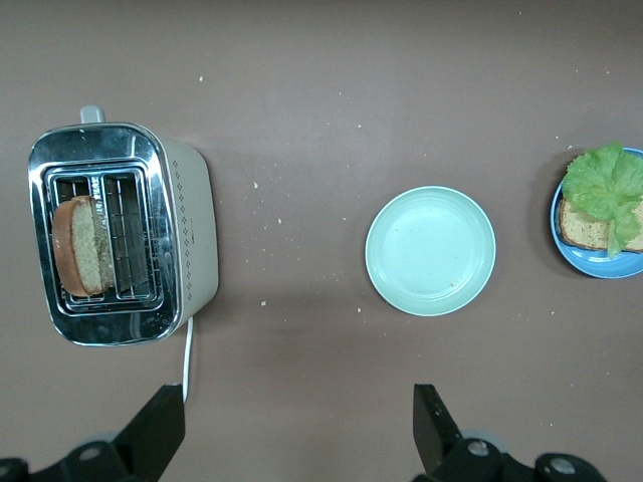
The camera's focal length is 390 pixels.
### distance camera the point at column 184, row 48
About 574 millimeters from the camera.

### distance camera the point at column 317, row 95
About 583 millimeters from the camera.

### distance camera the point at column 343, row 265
About 610 millimeters from the camera.

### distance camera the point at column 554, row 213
About 582 millimeters from the camera.

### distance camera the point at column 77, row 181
About 424 millimeters from the camera.

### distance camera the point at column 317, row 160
About 593 millimeters from the camera.

